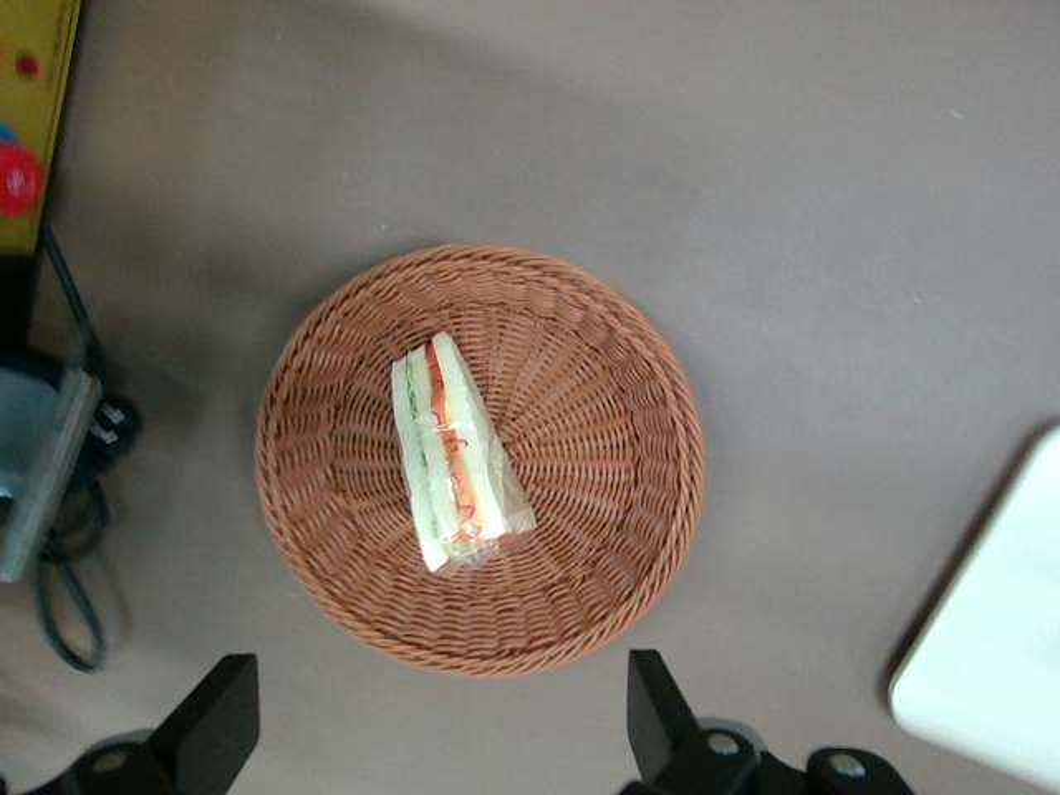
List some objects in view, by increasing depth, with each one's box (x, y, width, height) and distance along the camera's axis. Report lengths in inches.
- wrapped sandwich: [391, 333, 146, 240]; 14.0 in
- brown wicker basket: [257, 245, 447, 431]; 17.5 in
- white rectangular board: [889, 427, 171, 365]; 19.2 in

